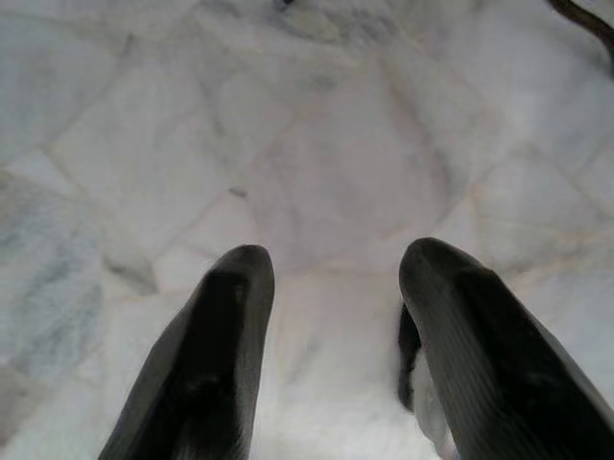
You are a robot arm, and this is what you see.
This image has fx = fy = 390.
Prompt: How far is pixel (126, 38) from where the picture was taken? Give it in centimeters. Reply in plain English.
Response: Measured from the camera, pixel (126, 38) is 79.0 cm away.

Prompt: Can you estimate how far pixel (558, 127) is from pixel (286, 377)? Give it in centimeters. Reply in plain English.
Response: Pixel (286, 377) and pixel (558, 127) are 67.0 cm apart.

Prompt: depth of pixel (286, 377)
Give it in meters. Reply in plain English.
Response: The distance between the lens and pixel (286, 377) is 0.636 m.

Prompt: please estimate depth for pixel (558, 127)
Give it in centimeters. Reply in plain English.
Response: Looking through the camera, pixel (558, 127) is about 72.4 cm away.

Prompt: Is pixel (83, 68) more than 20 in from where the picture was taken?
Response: yes

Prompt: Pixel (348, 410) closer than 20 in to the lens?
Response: no

